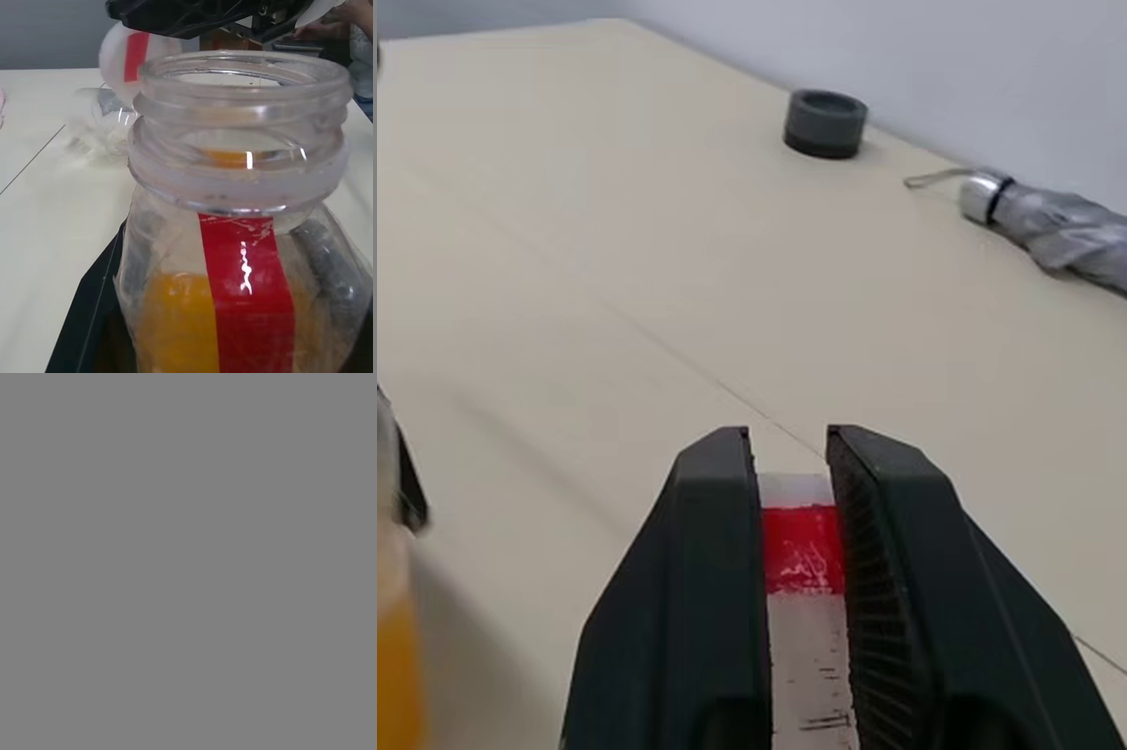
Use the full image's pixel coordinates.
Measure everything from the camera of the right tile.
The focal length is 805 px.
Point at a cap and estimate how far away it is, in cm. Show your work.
Position in the image: (827, 129)
Edges: (788, 115), (861, 134)
Apparent size = √((861 − 788)² + (134 − 115)²) = 75 px
Actual size ≈ 6.0 cm
Depth = focal length × actual size ÷ apparent size = 805 × 6.0 ÷ 75 = 64.4 cm
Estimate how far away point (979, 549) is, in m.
0.070
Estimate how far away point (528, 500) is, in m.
0.308
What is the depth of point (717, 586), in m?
0.065
